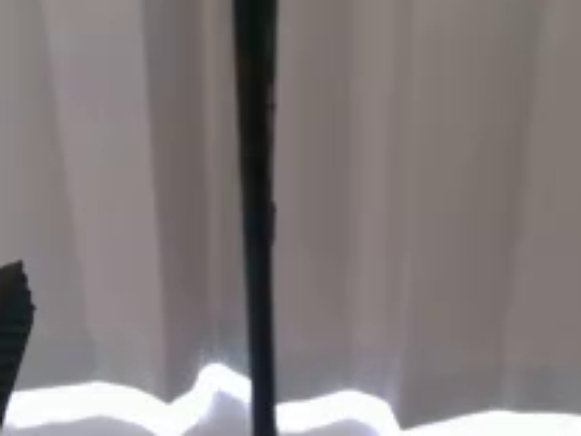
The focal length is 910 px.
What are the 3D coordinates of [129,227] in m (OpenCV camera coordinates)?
(-0.227, 0.016, 1.278)

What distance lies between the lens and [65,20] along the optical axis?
117.7 cm

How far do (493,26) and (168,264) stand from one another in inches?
21.15

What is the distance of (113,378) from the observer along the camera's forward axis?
138.5cm

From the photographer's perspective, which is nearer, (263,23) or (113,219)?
(263,23)

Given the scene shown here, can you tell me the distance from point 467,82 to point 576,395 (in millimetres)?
503

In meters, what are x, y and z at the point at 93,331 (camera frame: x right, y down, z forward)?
(-0.300, 0.171, 1.361)

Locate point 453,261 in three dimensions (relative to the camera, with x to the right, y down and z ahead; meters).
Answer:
(0.225, 0.062, 1.281)

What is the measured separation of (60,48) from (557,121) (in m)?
0.64

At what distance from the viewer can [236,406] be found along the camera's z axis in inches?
52.47

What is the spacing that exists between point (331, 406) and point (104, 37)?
606 millimetres

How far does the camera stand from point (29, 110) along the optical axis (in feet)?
4.09

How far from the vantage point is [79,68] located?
1.20m

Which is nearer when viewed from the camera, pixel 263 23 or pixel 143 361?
pixel 263 23

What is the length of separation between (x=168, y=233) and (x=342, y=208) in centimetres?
24.3

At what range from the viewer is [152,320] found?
4.359ft

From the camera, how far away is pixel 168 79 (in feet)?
3.93

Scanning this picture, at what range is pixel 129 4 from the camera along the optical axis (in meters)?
1.16

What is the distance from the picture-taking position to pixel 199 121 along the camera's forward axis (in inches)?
48.79

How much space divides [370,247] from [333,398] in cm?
24.2

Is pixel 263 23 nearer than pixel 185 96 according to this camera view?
Yes
